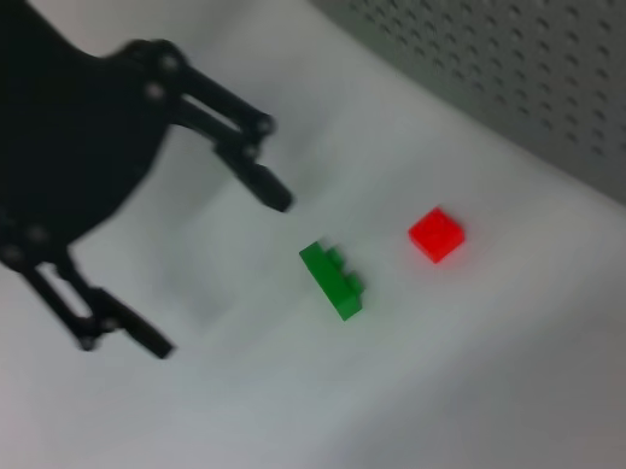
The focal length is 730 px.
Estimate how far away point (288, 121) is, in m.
0.357
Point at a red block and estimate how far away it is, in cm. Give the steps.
Position in the image: (437, 234)
Opposite edges: (422, 219), (453, 250)
Apparent size = √((453 − 422)² + (250 − 219)²) = 44 px
Real size ≈ 1.7 cm
Depth = focal length × real size ÷ apparent size = 730 × 1.7 ÷ 44 = 28.2 cm
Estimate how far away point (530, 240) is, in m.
0.288
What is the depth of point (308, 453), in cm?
29.0
